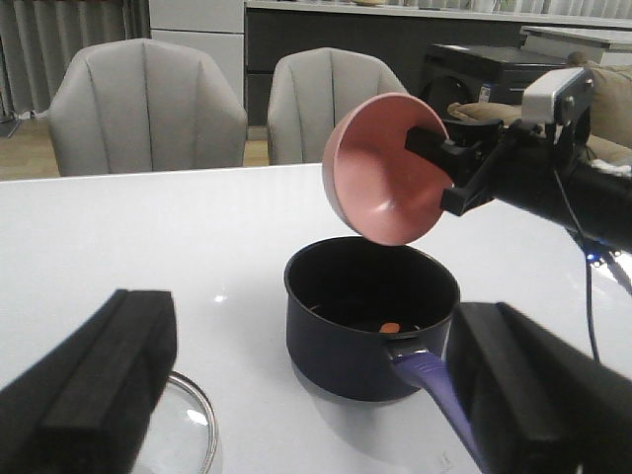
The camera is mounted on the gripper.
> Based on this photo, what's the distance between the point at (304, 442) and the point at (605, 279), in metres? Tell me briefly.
That's roughly 0.498 m.
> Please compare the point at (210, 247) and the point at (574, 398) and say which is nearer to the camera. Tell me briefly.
The point at (574, 398) is the nearer one.
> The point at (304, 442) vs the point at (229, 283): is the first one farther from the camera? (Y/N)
N
